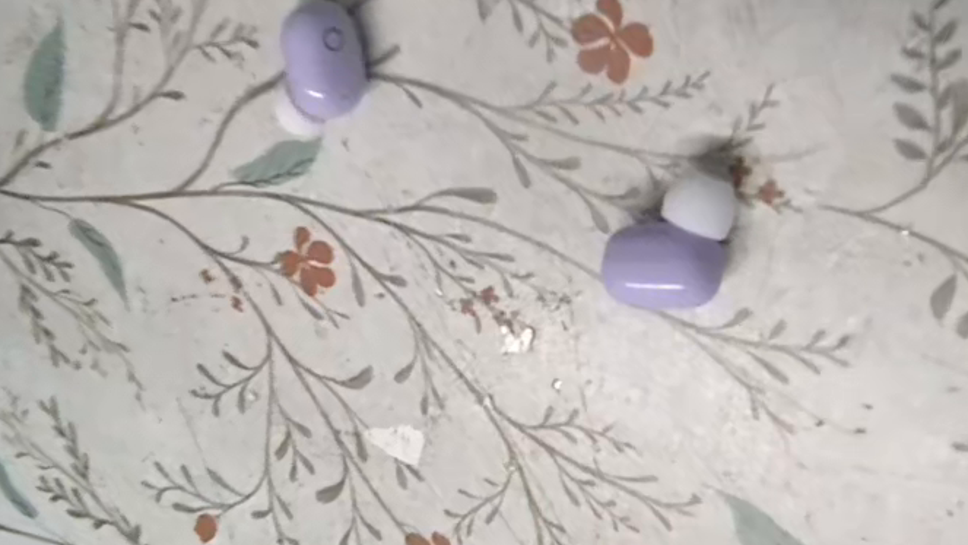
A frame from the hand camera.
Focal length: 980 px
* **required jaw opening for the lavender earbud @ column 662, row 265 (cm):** 1.8
